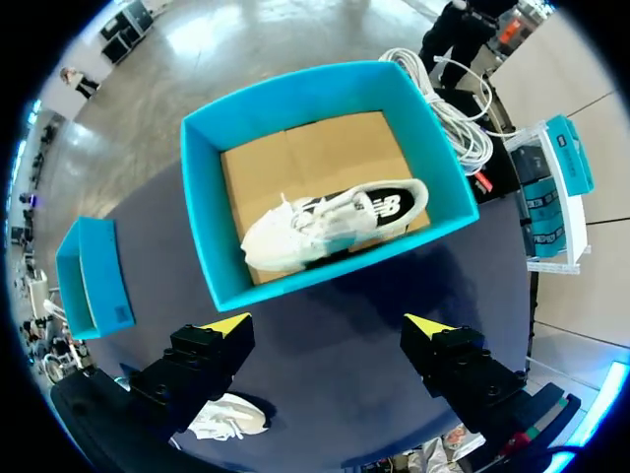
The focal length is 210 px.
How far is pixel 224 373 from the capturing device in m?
0.068

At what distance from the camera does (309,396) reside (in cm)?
35.3

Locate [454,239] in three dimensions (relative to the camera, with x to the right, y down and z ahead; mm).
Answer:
(261, -5, 375)

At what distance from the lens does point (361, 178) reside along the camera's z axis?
371mm

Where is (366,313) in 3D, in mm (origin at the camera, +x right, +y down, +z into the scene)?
(70, 132, 364)

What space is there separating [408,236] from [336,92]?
0.911 ft

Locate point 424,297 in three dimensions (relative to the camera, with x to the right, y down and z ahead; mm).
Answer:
(190, 108, 369)

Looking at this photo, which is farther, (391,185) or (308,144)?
(308,144)

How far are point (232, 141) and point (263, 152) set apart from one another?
0.068 metres

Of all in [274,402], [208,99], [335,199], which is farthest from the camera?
[208,99]

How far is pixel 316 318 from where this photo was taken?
1.183 ft

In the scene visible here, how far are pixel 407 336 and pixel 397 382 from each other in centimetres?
38.5

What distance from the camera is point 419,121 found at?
27.6cm

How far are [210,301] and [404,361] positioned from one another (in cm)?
41.6

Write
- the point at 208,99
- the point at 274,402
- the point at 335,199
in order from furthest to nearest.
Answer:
1. the point at 208,99
2. the point at 274,402
3. the point at 335,199

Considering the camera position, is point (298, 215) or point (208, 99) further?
point (208, 99)

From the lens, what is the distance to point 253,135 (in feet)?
1.142

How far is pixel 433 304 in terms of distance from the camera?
369 mm

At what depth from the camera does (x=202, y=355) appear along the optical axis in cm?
6.1

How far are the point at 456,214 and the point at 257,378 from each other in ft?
1.610

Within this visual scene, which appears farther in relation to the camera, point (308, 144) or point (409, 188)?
point (308, 144)

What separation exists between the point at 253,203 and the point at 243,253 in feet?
0.310

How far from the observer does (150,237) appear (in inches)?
13.88
